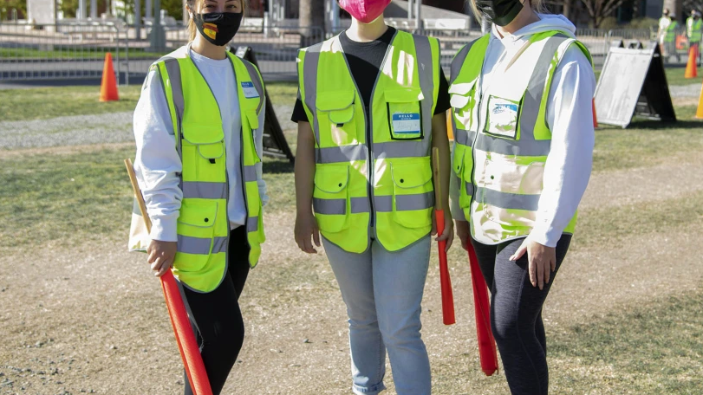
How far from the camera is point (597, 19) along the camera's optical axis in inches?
1571

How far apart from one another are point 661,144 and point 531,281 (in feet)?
28.9

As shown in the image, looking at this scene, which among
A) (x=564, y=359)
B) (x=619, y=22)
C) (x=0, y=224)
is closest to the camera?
(x=564, y=359)

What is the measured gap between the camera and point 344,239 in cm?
335

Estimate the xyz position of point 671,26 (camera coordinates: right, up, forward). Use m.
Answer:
(9.95, 5.32, 26.51)

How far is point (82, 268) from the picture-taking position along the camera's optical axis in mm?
5915

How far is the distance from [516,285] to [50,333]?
9.29ft

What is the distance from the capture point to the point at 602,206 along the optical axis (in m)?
7.80

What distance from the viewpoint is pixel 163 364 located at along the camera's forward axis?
14.4ft

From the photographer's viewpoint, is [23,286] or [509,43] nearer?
[509,43]

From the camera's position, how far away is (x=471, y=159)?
3.30m

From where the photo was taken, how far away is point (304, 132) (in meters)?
3.43

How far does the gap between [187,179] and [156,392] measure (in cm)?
134

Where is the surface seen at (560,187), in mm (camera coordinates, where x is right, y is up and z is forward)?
(720, 34, 2960)

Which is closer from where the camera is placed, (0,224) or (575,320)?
(575,320)

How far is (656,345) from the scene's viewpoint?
4629 millimetres

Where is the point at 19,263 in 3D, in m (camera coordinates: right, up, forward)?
(-2.27, -0.45, 6.00)

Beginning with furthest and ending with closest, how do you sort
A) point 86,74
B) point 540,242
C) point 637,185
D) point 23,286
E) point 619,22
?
point 619,22 → point 86,74 → point 637,185 → point 23,286 → point 540,242

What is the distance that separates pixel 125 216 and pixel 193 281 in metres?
4.28

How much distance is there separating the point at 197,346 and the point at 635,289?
3.34 m

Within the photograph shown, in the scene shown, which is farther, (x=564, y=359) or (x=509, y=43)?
(x=564, y=359)

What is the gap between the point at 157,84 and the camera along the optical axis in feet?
10.4

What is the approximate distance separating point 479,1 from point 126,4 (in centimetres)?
4524
